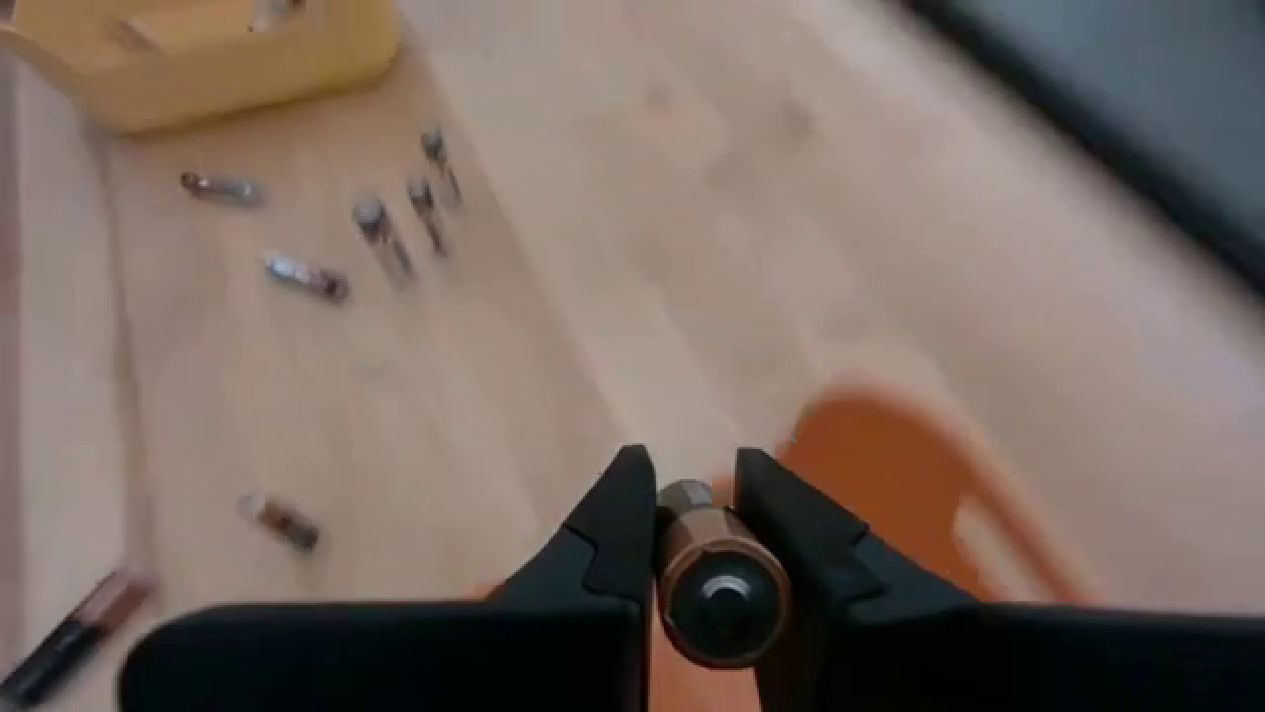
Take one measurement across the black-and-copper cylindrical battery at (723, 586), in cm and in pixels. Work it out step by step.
Actual span ≈ 1.8 cm
Edges: (723, 509), (723, 667)
Apparent span = 667 - 509 = 158 px
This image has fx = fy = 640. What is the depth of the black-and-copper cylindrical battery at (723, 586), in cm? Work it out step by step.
Distance from the camera = focal length * actual span / apparent span = 640 * 1.8 / 158 = 7.3 cm
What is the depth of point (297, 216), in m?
0.334
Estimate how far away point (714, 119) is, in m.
0.367
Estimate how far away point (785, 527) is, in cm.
7.6
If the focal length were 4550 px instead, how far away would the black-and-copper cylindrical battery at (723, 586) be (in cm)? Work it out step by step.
Distance from the camera = focal length * actual span / apparent span = 4550 * 1.8 / 158 = 51.8 cm
